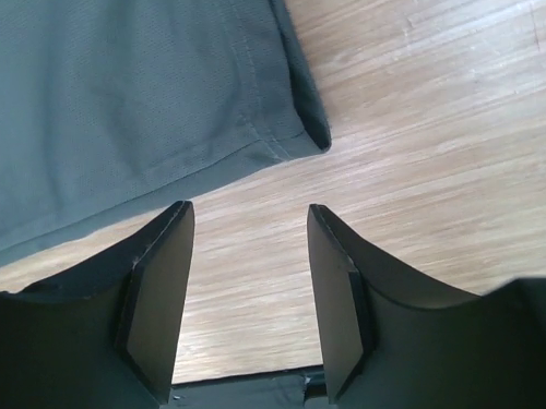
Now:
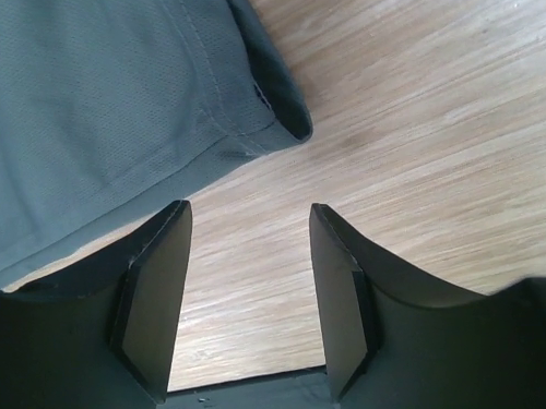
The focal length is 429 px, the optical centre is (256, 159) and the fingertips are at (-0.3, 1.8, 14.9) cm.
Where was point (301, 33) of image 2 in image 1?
[333, 64]
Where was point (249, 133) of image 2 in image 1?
[280, 139]
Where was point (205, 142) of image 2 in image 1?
[239, 143]
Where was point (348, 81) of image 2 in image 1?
[364, 108]
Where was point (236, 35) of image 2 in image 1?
[282, 57]
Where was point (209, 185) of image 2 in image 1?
[230, 184]
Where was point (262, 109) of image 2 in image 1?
[295, 120]
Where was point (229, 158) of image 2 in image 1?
[256, 160]
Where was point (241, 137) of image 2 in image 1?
[272, 143]
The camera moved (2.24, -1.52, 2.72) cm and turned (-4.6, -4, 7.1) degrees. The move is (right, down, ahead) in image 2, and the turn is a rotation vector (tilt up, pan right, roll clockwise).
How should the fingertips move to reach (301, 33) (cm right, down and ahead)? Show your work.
Same point in image 1: (333, 64)
Lens distortion: small
Without the rotation = (333, 64) rotated by (4.6, 4, -7.1) degrees = (351, 14)
Disparity in x = 351 - 301 = 50 px
Pixels from centre = 351 - 256 = 95 px
Depth = (focal length × move right - pixels from centre × move ahead) / disparity = (429 × 2.24 - 95 × 2.72) / 50 = (960.96 - 258.4) / 50 = 702.56 / 50 = 14.1 cm
Right of the camera = (x - centre x) × depth / focal length = (301 - 256) × 14.1 / 429 = 1.5 cm
Down from the camera = (y - centre y) × depth / focal length = (33 - 159) × 14.1 / 429 = -4.1 cm
Offset = (right, down, depth) - fingertips = (1.5, -4.1, 14.1) - (-0.3, 1.8, 14.9) = (1.8, -5.9, -0.8) cm
Between the fingers? no
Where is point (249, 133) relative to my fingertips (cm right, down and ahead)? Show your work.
Same point in image 1: (280, 139)
Lens distortion: small
Without the rotation = (280, 139) rotated by (4.6, 4, -7.1) degrees = (306, 99)
Disparity in x = 306 - 249 = 57 px
Pixels from centre = 306 - 256 = 50 px
Depth = (focal length × move right - pixels from centre × move ahead) / disparity = (429 × 2.24 - 50 × 2.72) / 57 = (960.96 - 136) / 57 = 824.96 / 57 = 14.5 cm
Right of the camera = (x - centre x) × depth / focal length = (249 - 256) × 14.5 / 429 = -0.2 cm
Down from the camera = (y - centre y) × depth / focal length = (133 - 159) × 14.5 / 429 = -0.9 cm
Offset = (right, down, depth) - fingertips = (-0.2, -0.9, 14.5) - (-0.3, 1.8, 14.9) = (0.1, -2.7, -0.4) cm
Between the fingers? no
